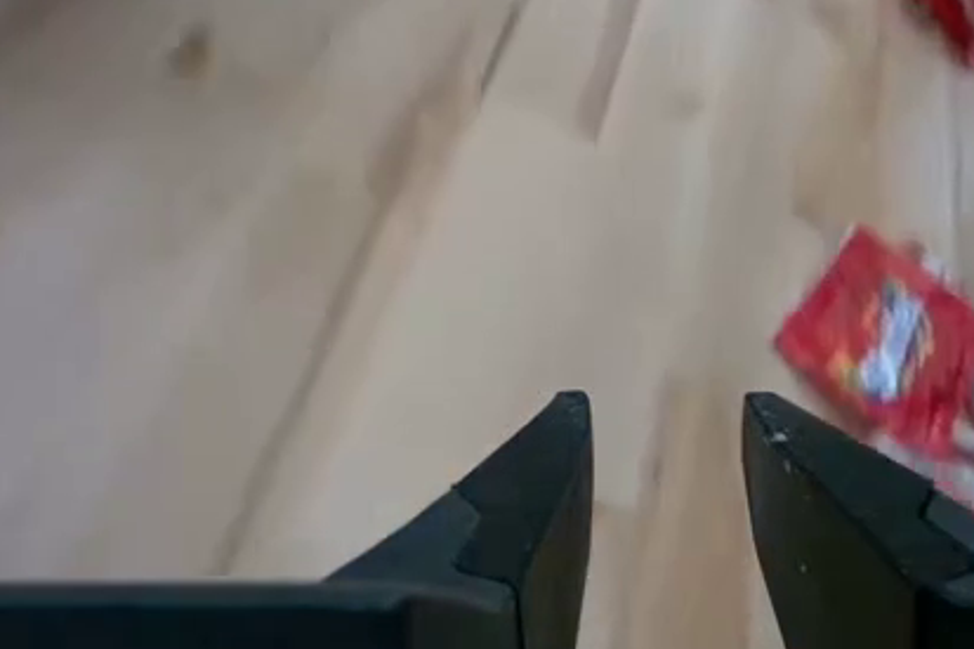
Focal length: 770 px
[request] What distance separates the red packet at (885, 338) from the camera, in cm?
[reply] 28.8 cm or so.
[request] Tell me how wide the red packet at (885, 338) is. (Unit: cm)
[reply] About 7.1 cm, judging by the image.
